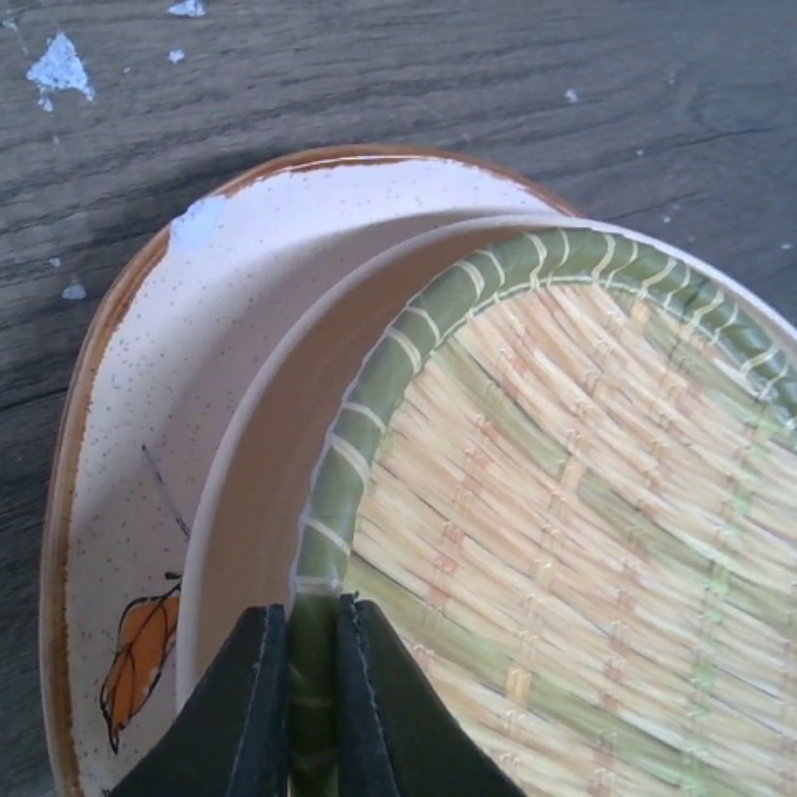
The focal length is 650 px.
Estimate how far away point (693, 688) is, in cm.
16.5
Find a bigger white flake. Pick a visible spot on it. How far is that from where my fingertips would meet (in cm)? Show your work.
Where the fingertips would meet: pixel (311, 641), depth: about 9.5 cm
Bigger white flake: pixel (62, 67), depth: about 16.1 cm
Forward = object depth - fingertip depth = 16.1 - 9.5 = 6.6 cm
Right of the fingertips: about -6.2 cm
Down from the fingertips: about -11.9 cm
Straight-line distance = sqrt(forward^2 + right^2 + down^2) = sqrt(6.6^2 + (-6.2)^2 + (-11.9)^2) = 15.0 cm
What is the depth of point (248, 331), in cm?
14.8
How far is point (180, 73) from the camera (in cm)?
17.4
